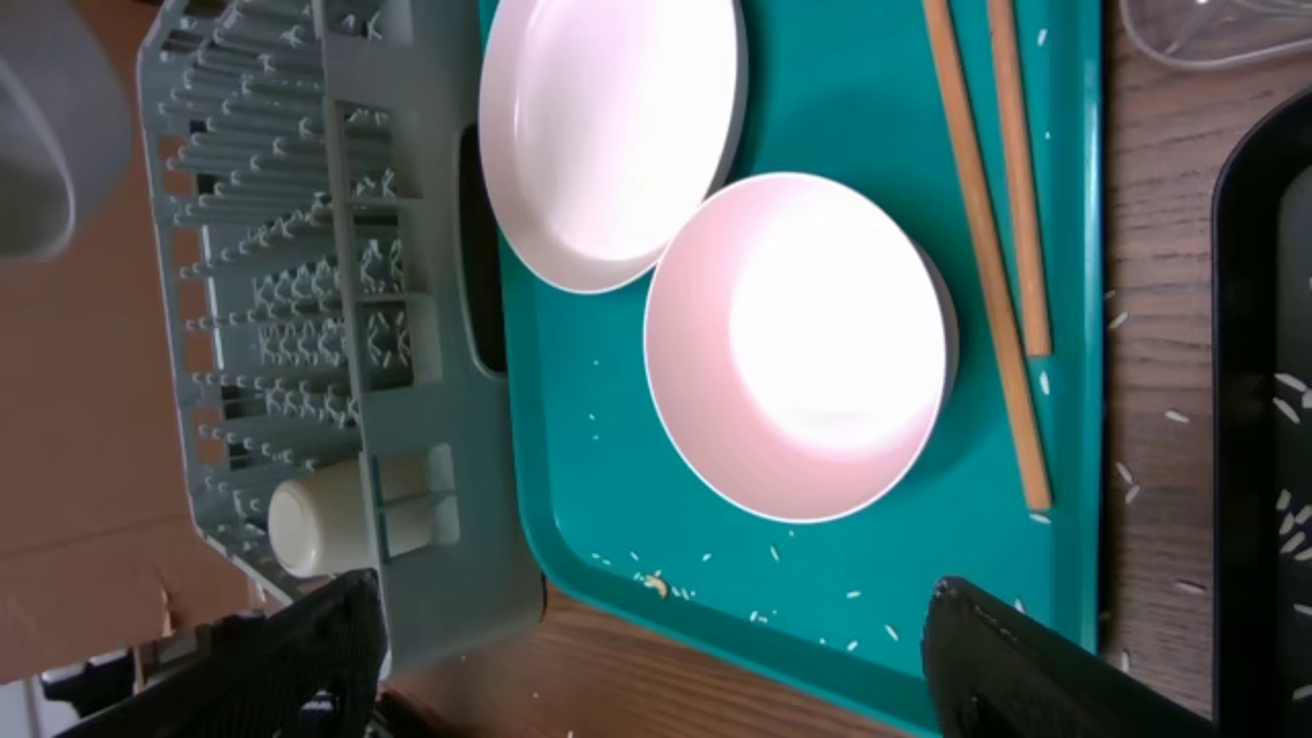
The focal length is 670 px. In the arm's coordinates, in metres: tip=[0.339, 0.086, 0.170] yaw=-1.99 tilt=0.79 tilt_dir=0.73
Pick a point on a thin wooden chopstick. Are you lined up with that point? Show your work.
Thin wooden chopstick: at (999, 310)
Where the gripper would land, going straight down: (1002, 421)
Gap right in the image ≈ -0.003 m
Gap up in the image ≈ 0.036 m
Image right, in the arm's axes = (cos(yaw), sin(yaw)) = (cos(-1.99), sin(-1.99)) = (-0.407, -0.913)
Image up, in the arm's axes = (-sin(yaw), cos(yaw)) = (0.913, -0.407)
Move = gap right · image right + gap up · image up = -0.003 · (-0.407, -0.913) + 0.036 · (0.913, -0.407) = (0.034, -0.012) m
New position = tip + move = (0.339, 0.086) + (0.034, -0.012) = (0.373, 0.074) m
Length of the move = √(0.034² + (-0.012)²) = 0.036 m
Lined up (within 0.02 m)? 0.036 ≥ 0.02, so no
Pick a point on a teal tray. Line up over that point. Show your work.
Teal tray: at (622, 513)
Where the gripper would land, going straight down: (1002, 421)
Gap right in the image ≈ -0.186 m
Gap up in the image ≈ -0.081 m
Image right, in the arm's axes = (cos(yaw), sin(yaw)) = (cos(-1.99), sin(-1.99)) = (-0.407, -0.913)
Image up, in the arm's axes = (-sin(yaw), cos(yaw)) = (0.913, -0.407)
Move = gap right · image right + gap up · image up = -0.186 · (-0.407, -0.913) + (-0.081) · (0.913, -0.407) = (0.002, 0.203) m
New position = tip + move = (0.339, 0.086) + (0.002, 0.203) = (0.341, 0.289) m
Length of the move = √(0.002² + 0.203²) = 0.203 m
Lined up already (within 0.02 m)? 0.203 ≥ 0.02, so no
